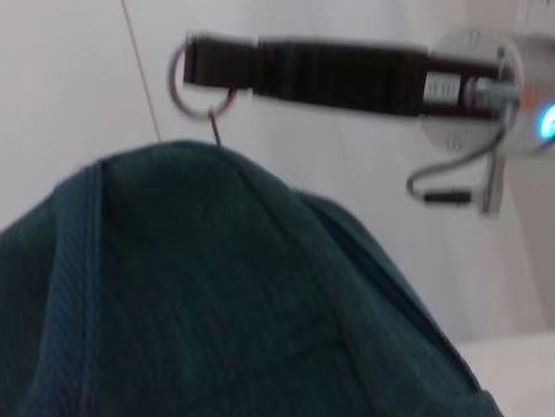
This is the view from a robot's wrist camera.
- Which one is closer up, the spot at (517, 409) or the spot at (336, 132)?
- The spot at (517, 409)
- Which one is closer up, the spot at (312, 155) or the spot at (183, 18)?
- The spot at (183, 18)
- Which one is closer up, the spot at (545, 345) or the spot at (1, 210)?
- The spot at (1, 210)
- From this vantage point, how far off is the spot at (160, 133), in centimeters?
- Approximately 68.8 cm
